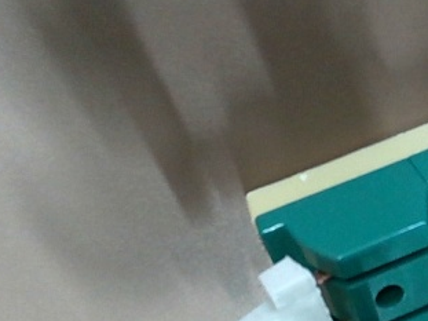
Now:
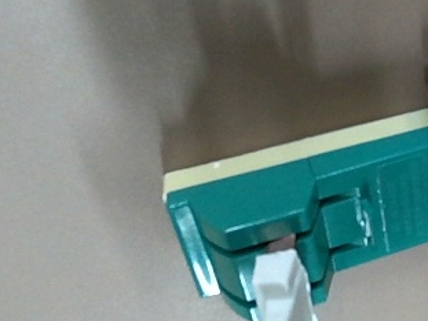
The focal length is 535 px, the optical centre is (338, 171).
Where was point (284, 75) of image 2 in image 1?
[370, 66]
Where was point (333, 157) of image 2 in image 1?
out of view
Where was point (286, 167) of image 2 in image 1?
[387, 172]
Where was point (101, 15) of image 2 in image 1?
[161, 24]
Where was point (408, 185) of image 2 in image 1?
out of view
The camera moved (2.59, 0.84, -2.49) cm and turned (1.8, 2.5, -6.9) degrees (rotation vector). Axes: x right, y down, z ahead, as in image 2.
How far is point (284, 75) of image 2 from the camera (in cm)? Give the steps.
In image 1: (370, 66)
Lens distortion: small
With the camera's turn undone = (370, 66) rotated by (-1.8, -2.5, 6.9) degrees = (358, 87)
Disparity in x = 358 - 284 = 74 px
Pixels from centre = 358 - 338 = 20 px
Depth = (focal length * move right - pixels from centre * move ahead) / disparity = (535 * 2.59 - 20 * (-2.49)) / 74 = (1385.65 - (-49.8)) / 74 = 1435.45 / 74 = 19.4 cm
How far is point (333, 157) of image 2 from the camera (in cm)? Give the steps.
In image 1: out of view, so can't triangulate
Depth by eye ≈ 19.3 cm
